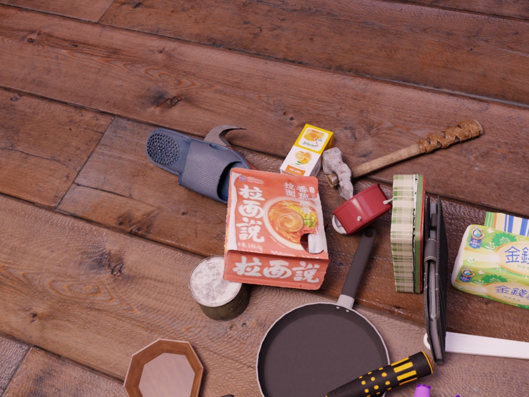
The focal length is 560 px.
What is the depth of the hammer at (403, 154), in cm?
105.7
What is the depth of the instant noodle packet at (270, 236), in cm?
94.8
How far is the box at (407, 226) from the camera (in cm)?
88.2
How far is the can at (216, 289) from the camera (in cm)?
94.2
